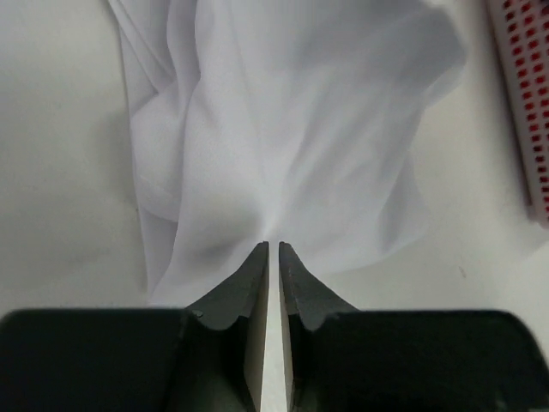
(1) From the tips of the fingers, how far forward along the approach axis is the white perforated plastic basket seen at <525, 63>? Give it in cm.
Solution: Approximately 21 centimetres.
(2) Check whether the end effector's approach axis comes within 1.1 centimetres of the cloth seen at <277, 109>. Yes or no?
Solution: No.
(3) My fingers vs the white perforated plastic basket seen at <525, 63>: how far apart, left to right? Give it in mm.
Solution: Approximately 241 millimetres to the right.
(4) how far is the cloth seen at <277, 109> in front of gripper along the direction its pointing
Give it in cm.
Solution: That'd be 8 centimetres.
